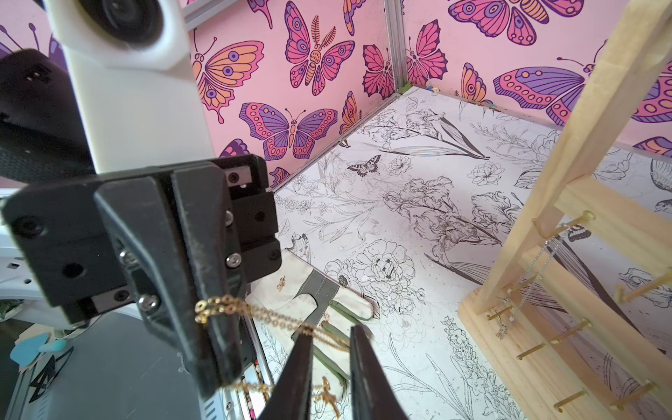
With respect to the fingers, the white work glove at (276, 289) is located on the left.
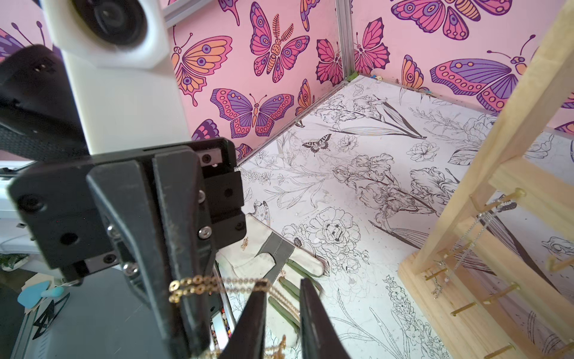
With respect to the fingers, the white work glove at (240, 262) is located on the left.
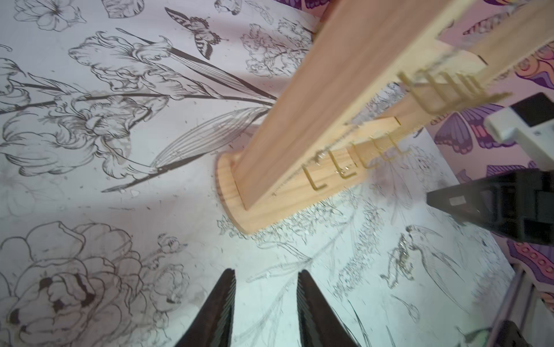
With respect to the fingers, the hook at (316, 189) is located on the right.
